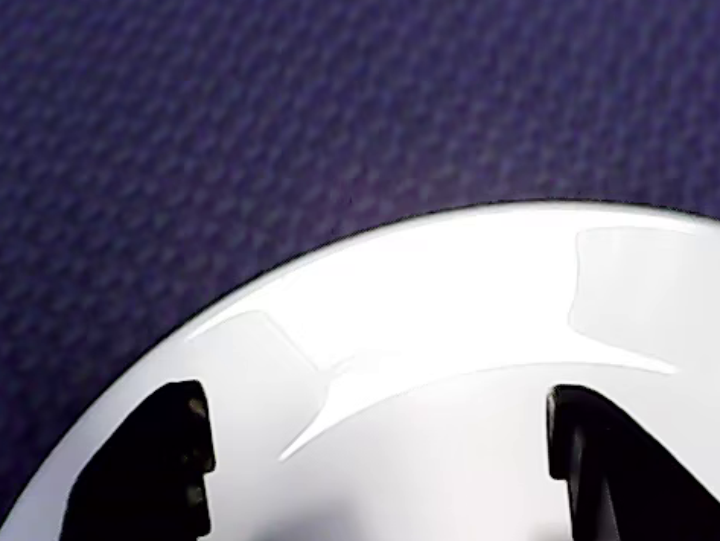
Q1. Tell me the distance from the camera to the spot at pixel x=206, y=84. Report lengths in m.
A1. It's roughly 0.207 m from the lens.

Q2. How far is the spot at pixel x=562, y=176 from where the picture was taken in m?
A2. Looks like 0.201 m.

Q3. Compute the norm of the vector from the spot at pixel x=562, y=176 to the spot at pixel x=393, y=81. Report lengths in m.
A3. Just about 0.049 m.

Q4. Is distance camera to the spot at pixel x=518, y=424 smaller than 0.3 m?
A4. yes

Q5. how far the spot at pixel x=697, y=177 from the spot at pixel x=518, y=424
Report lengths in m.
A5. Straight line: 0.081 m.

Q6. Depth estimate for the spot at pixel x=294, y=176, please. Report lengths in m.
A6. Around 0.202 m.

